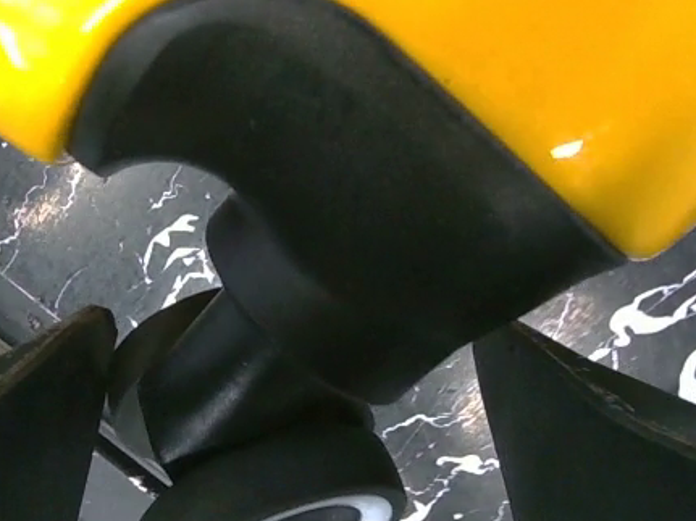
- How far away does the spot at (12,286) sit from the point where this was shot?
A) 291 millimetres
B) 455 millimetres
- A) 291 millimetres
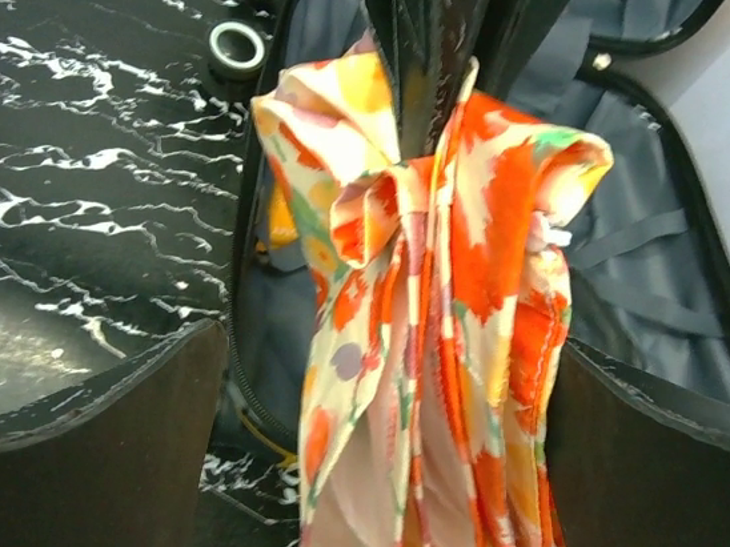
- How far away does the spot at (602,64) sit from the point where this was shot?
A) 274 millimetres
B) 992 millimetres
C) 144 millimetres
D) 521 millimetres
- D) 521 millimetres
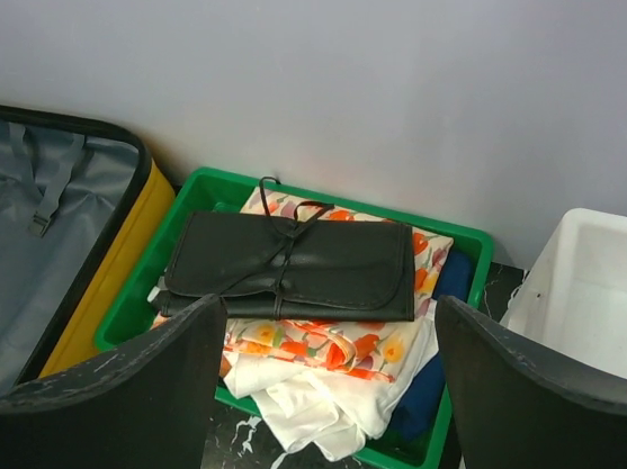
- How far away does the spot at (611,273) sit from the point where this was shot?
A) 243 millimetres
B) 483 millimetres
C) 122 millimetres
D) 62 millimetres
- A) 243 millimetres
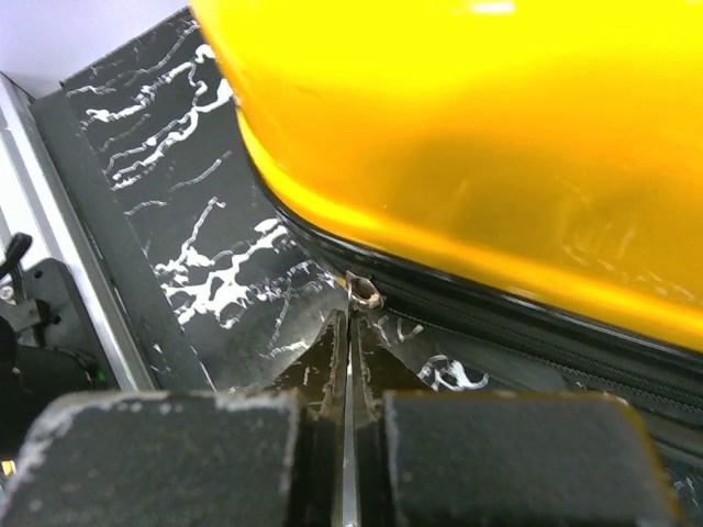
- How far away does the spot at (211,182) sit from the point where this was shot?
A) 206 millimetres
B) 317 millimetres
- B) 317 millimetres
